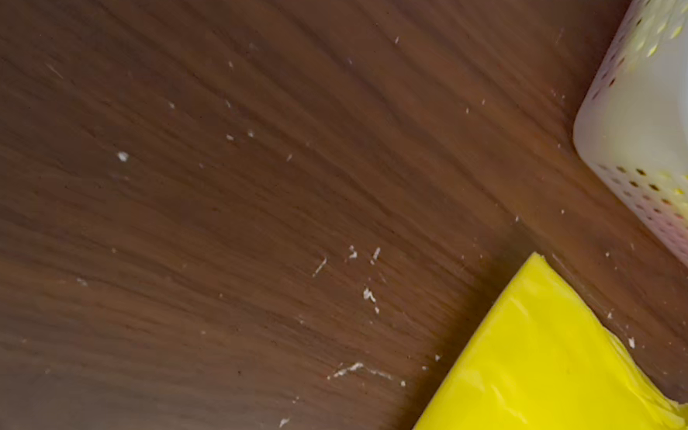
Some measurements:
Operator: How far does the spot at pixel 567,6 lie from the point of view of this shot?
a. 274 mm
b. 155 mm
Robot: a. 274 mm
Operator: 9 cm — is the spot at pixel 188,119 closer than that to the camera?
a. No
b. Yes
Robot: a. No
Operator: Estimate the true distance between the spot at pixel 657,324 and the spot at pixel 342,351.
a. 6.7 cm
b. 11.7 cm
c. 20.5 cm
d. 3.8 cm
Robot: c. 20.5 cm
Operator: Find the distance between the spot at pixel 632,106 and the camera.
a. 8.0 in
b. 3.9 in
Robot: a. 8.0 in
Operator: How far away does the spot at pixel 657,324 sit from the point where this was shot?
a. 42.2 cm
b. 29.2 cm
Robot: b. 29.2 cm
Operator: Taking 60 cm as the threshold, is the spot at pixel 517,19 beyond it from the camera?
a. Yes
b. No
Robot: b. No
